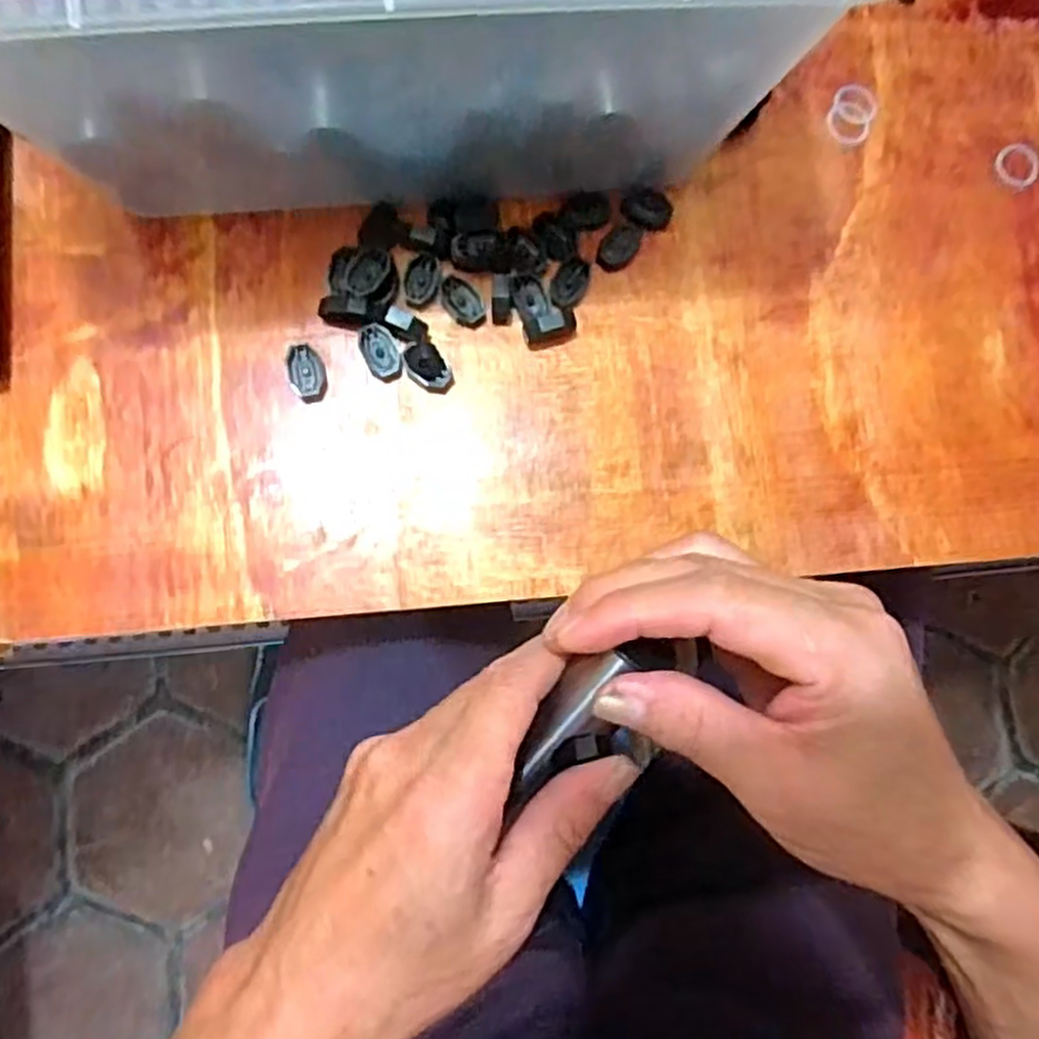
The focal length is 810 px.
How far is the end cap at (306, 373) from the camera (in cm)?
33.2
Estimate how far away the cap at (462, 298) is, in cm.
33.9
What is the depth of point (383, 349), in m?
0.330
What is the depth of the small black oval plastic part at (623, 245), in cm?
34.6
